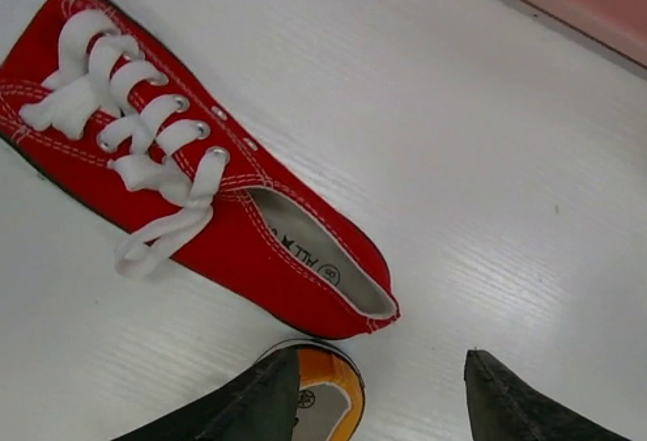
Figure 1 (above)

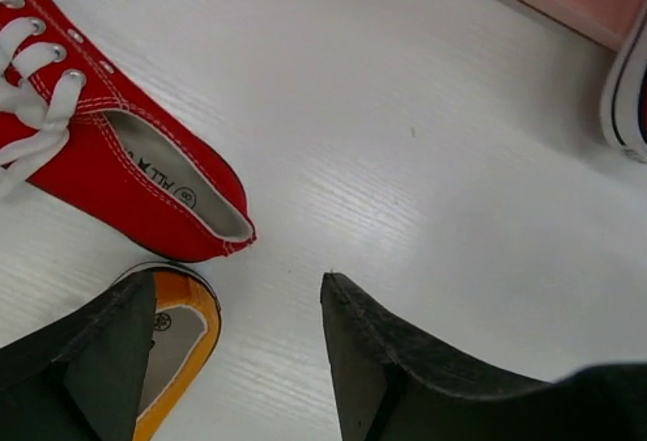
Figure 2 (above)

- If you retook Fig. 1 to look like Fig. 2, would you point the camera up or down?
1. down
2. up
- 1
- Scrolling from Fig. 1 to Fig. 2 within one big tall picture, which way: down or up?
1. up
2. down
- 2
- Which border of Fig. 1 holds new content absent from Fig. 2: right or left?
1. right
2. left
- 2
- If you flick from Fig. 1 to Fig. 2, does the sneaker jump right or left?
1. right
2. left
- 2
